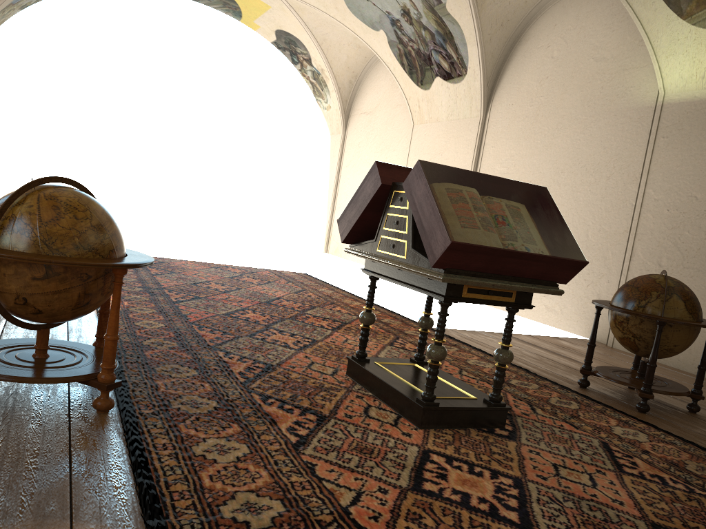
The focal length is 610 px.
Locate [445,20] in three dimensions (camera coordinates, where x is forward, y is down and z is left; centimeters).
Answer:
(1353, -568, -205)

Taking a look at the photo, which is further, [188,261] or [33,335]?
[188,261]

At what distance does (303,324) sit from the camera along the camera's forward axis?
25.5ft

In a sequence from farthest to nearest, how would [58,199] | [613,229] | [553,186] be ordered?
[553,186]
[613,229]
[58,199]

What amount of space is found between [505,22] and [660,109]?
14.8 feet

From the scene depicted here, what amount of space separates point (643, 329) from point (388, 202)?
3155 millimetres

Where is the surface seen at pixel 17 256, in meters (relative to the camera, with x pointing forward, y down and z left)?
(3.39, -0.11, 1.86)

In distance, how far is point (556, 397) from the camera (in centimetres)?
607

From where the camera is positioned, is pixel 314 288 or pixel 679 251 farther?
pixel 314 288

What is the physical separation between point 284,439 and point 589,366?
4212 millimetres

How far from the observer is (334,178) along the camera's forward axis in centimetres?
2130

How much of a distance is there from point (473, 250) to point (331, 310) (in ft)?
17.1

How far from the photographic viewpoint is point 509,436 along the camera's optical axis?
4.64 metres

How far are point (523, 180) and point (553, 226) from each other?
844 cm

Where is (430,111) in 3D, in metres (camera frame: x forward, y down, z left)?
(15.93, -4.30, -2.02)

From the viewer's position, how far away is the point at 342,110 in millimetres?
20743

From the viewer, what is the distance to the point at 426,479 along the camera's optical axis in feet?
11.9

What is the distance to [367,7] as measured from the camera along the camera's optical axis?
1530 cm

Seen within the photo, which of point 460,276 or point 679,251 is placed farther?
point 679,251

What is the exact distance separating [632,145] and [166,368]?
875cm

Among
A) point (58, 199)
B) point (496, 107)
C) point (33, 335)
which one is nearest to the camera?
point (58, 199)

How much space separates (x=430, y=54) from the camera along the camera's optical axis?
584 inches

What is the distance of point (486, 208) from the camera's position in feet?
14.6
